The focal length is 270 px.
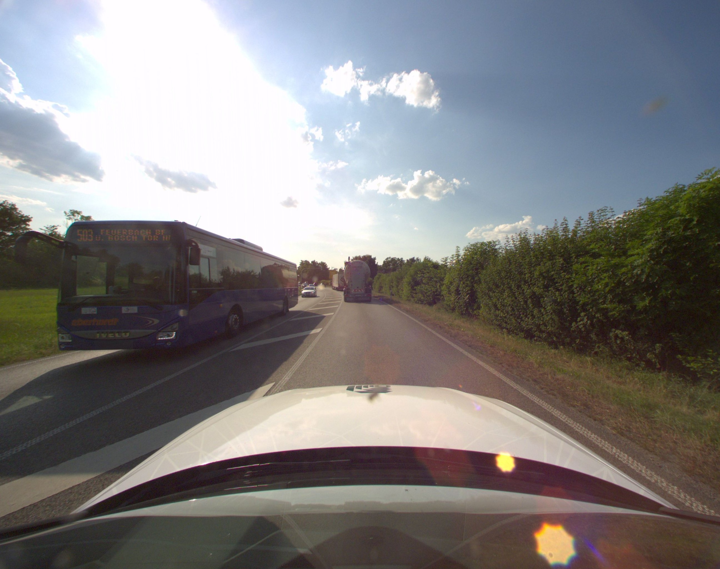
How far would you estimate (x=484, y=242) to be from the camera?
1300 cm

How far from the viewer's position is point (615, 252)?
17.3 ft

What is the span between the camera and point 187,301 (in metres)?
6.40

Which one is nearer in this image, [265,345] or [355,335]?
[265,345]

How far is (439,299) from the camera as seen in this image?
18758 millimetres

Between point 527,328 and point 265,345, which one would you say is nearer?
point 265,345

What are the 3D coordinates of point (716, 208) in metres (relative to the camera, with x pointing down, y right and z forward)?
(-1.19, 5.68, 4.35)

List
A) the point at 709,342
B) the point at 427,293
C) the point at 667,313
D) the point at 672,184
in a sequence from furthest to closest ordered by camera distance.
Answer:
the point at 427,293, the point at 672,184, the point at 667,313, the point at 709,342

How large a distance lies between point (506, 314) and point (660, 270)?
13.2 feet

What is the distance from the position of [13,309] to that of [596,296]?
2976 cm

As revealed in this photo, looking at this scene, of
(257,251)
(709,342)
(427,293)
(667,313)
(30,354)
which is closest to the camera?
(709,342)

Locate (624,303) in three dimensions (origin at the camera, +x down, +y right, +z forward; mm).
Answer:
(375, 4795, 4984)

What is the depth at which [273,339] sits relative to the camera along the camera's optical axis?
7781mm

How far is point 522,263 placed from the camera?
8.09 m

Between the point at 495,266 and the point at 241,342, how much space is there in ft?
28.5

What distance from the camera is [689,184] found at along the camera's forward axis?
516 centimetres

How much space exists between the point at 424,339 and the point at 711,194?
19.1ft

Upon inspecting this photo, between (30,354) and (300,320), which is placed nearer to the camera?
(30,354)

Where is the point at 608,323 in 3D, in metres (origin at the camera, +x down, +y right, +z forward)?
(0.83, 5.03, 5.56)

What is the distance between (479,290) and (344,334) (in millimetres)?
5575

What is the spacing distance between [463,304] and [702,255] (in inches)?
341

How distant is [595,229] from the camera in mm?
5458

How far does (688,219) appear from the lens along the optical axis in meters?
4.28
